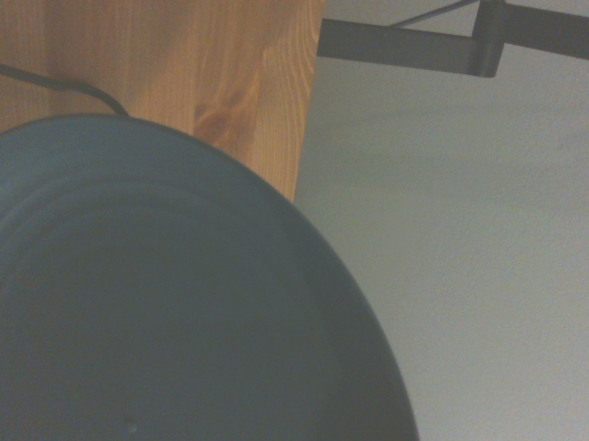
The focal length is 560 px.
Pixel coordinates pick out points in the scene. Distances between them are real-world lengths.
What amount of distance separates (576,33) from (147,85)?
27.9 cm

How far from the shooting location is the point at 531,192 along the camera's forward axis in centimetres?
57.6

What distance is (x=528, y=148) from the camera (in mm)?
567

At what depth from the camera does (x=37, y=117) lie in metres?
0.275

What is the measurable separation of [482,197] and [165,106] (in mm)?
413

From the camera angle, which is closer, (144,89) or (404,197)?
(144,89)

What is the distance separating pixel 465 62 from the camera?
41.1 cm

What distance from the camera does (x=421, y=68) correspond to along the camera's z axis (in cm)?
41.6

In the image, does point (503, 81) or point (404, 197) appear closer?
point (503, 81)

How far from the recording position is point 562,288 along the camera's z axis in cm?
57.6

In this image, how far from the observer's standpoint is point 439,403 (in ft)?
2.356

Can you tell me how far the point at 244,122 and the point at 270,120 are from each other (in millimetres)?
20

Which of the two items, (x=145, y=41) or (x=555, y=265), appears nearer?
(x=145, y=41)

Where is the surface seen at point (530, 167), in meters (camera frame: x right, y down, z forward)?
(0.242, -0.061, 0.570)

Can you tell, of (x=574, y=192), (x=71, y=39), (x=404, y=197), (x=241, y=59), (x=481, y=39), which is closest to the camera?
(x=71, y=39)

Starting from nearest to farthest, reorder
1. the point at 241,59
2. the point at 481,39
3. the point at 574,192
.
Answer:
1. the point at 241,59
2. the point at 481,39
3. the point at 574,192

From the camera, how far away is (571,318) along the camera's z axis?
22.65 inches

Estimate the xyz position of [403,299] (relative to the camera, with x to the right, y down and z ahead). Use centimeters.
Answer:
(14.4, 9.3, 72.1)

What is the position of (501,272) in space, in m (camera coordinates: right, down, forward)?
(0.231, 0.050, 0.618)

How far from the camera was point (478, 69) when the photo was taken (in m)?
0.411

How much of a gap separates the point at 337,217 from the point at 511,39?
406mm

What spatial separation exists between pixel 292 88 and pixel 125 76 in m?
0.111

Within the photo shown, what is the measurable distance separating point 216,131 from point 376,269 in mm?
447
